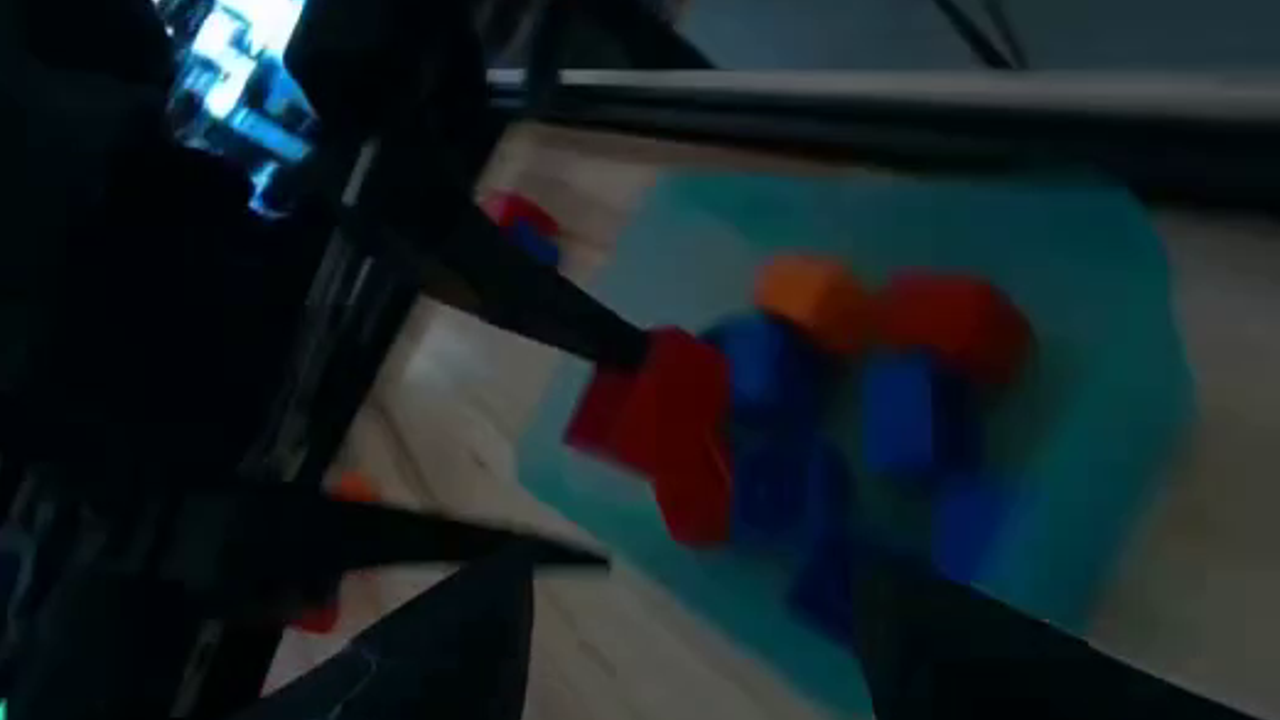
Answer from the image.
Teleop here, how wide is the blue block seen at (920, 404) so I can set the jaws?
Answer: 1.3 in
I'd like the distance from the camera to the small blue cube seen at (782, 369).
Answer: 10.6 in from the camera.
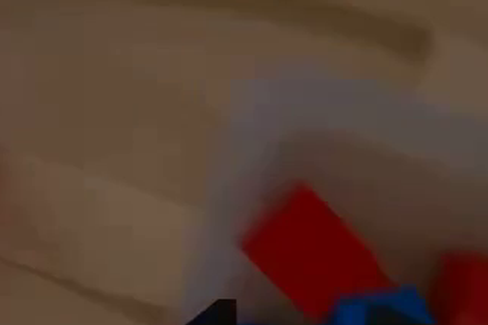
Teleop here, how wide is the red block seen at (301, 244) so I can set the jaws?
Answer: 1.5 in
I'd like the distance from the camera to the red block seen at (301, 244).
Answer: 6.4 in from the camera.
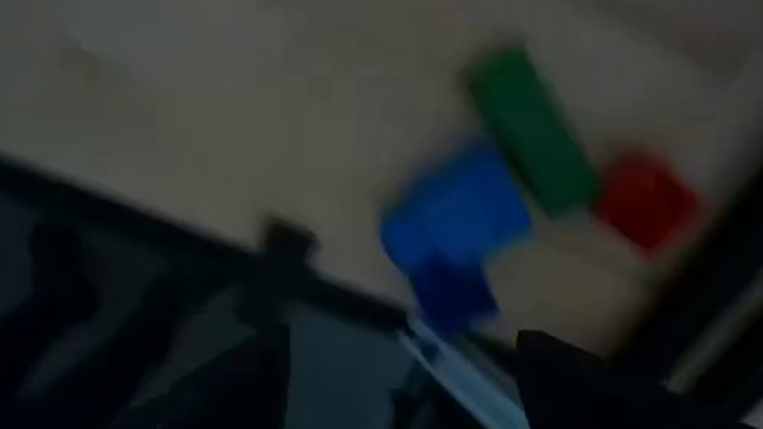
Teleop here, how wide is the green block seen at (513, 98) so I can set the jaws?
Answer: 1.0 in
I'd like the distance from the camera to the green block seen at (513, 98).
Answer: 7.7 in from the camera.
